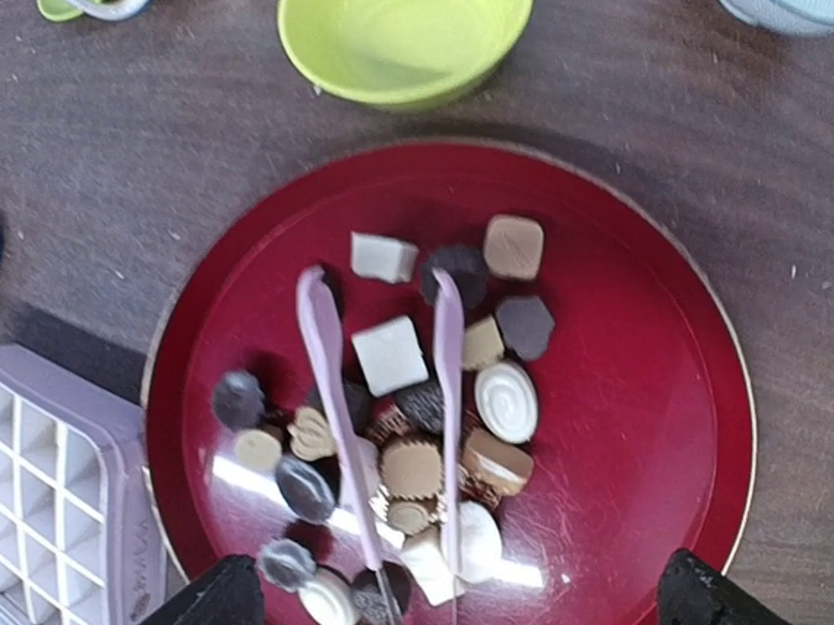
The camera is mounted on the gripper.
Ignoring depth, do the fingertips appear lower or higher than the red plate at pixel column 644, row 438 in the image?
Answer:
lower
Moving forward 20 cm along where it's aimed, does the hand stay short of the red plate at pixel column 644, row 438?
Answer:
nope
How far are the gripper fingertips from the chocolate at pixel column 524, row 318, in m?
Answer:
0.132 m
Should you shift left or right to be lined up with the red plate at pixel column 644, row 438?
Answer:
right
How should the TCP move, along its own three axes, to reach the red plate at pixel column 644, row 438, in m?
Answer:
0.091 m to the right, then 0.051 m down, then 0.116 m forward
